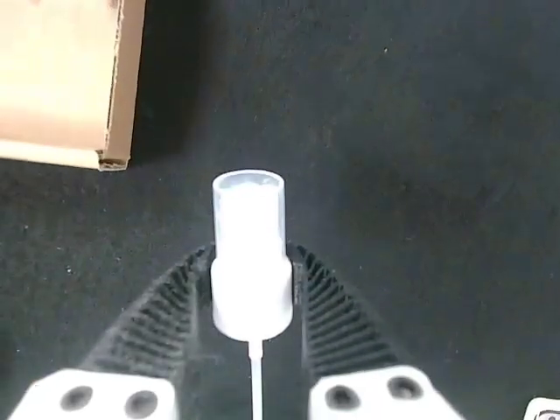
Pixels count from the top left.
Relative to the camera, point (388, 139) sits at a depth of 9.2 inches.
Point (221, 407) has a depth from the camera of 9.5 inches.
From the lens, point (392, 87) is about 9.2 inches away.
